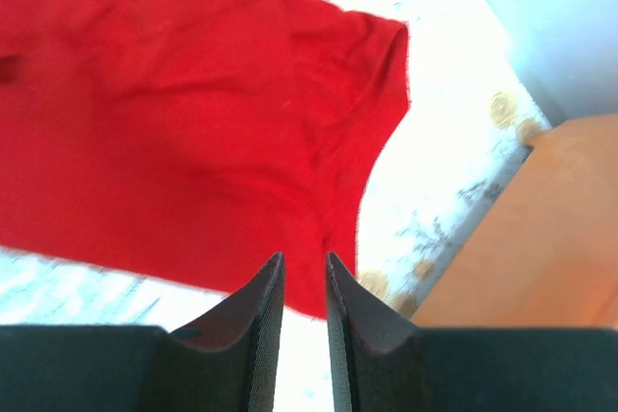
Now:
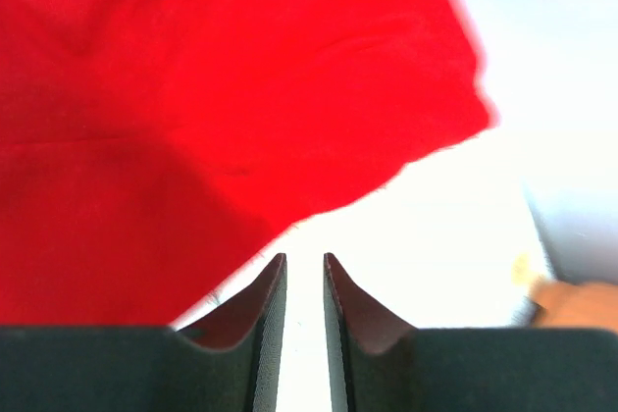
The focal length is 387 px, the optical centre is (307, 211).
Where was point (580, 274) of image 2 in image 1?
[573, 112]
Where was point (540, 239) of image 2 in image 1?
[524, 81]
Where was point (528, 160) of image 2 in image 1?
[491, 1]
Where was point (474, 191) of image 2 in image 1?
[431, 29]
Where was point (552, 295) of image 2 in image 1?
[543, 134]
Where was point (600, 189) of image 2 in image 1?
[557, 8]
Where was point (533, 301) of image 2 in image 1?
[525, 143]
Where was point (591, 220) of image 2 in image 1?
[565, 48]
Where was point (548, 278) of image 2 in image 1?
[542, 122]
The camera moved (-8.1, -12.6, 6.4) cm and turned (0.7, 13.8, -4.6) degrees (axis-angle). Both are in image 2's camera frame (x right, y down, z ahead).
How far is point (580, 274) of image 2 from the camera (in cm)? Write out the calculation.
Same point in image 1: (573, 112)
Lens distortion: small
Without the rotation = (573, 112) rotated by (-0.7, -13.8, 4.6) degrees = (459, 144)
Disparity in y = 144 - 274 = -130 px
Pixels from centre = 144 - 211 = -67 px
Depth = (focal length × move down - pixels from centre × move ahead) / disparity = (387 × (-12.6) - (-67) × 6.4) / (-130) = (-4876.2 - (-428.8)) / (-130) = -4447.4 / (-130) = 34.2 cm
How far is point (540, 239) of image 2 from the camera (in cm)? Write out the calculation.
Same point in image 1: (524, 81)
Lens distortion: small
Without the rotation = (524, 81) rotated by (-0.7, -13.8, 4.6) degrees = (422, 111)
Disparity in y = 111 - 239 = -128 px
Pixels from centre = 111 - 211 = -100 px
Depth = (focal length × move down - pixels from centre × move ahead) / disparity = (387 × (-12.6) - (-100) × 6.4) / (-128) = (-4876.2 - (-640)) / (-128) = -4236.2 / (-128) = 33.1 cm
